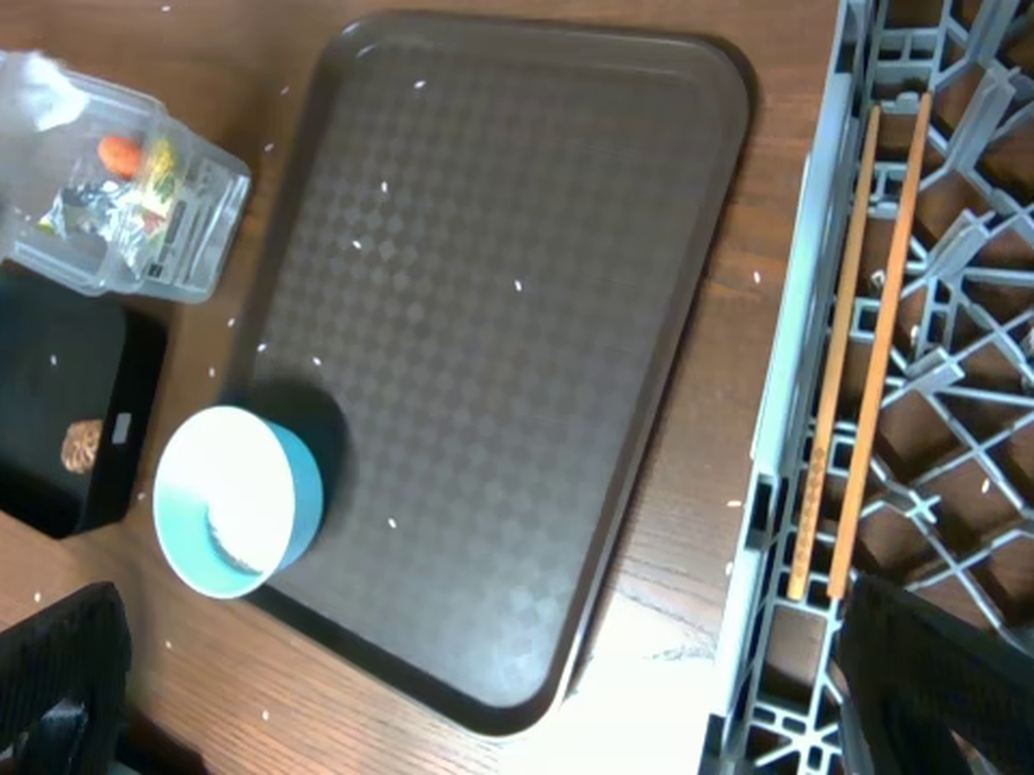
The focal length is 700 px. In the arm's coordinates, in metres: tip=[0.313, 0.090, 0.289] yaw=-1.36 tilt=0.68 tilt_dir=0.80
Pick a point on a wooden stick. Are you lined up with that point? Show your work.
Wooden stick: pixel (869, 418)
Going straight down, the gripper lands at: (726, 514)
Offset right in the picture ~ 0.067 m
Offset up in the picture ~ 0.047 m
Picture right, in the arm's axes = (cos(yaw), sin(yaw)) = (cos(-1.36), sin(-1.36)) = (0.209, -0.978)
Picture up, in the arm's axes = (-sin(yaw), cos(yaw)) = (0.978, 0.209)
Move = offset right * picture right + offset up * picture up = 0.067 * (0.209, -0.978) + 0.047 * (0.978, 0.209) = (0.060, -0.056) m
Target = tip + move = (0.313, 0.090) + (0.060, -0.056) = (0.373, 0.034) m
Length of the move = sqrt(0.060**2 + (-0.056)**2) = 0.082 m
Lined up (within 0.02 m)? 0.082 >= 0.02, so no
